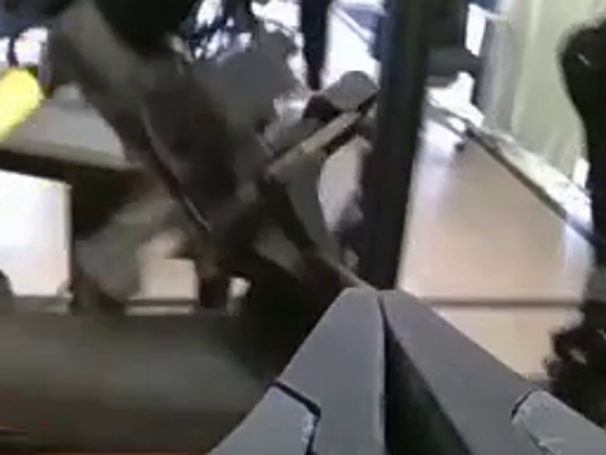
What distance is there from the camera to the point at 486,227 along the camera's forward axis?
370.3cm

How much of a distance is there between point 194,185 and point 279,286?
0.218 ft

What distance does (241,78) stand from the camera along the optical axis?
1.176ft

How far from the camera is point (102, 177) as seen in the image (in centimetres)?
102.3

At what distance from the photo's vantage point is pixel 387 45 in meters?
0.578

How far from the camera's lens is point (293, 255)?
0.375m

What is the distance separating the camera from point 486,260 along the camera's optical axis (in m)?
3.365

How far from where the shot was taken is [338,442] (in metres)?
0.065

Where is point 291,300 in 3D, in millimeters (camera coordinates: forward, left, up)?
(389, 6, -36)

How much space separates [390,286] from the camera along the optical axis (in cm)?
66.3

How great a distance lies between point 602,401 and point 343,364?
785mm

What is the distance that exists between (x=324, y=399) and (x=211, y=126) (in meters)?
0.297

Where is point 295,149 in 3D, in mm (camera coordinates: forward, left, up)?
(387, 4, 40)

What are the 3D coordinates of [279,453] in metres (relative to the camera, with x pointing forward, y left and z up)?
(0.063, 0.002, -0.018)

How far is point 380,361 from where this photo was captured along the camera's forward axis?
0.082 m
